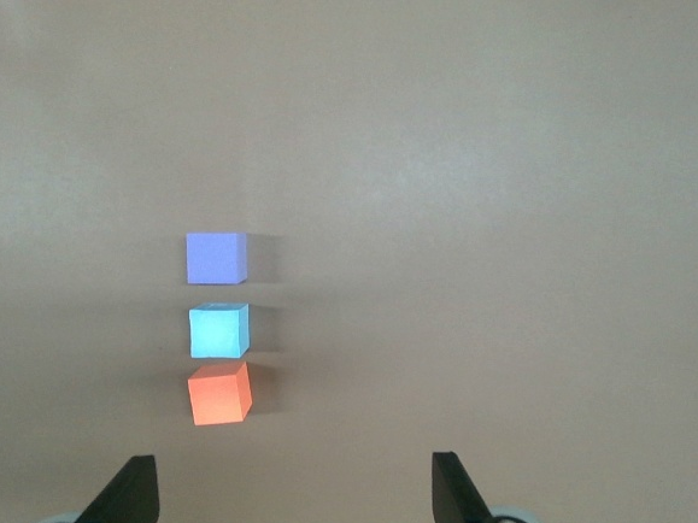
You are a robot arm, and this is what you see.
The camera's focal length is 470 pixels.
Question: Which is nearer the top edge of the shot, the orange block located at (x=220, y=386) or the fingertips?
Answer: The orange block located at (x=220, y=386)

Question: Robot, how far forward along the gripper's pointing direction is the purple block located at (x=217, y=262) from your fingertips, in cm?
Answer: About 40.8 centimetres

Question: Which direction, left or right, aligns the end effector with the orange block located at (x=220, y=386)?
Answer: Left

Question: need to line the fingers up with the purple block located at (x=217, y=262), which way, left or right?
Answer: Left

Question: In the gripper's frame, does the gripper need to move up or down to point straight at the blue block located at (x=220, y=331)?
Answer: Down

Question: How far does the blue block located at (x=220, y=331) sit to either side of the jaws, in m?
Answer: Left: 0.117 metres

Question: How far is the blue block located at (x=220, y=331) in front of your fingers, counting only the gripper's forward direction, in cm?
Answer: About 41.5 centimetres

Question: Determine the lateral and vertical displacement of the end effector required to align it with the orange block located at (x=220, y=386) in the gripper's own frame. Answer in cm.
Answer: Left: 11.9 centimetres, down: 10.9 centimetres

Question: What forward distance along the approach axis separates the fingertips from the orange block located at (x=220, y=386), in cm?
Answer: About 41.6 centimetres

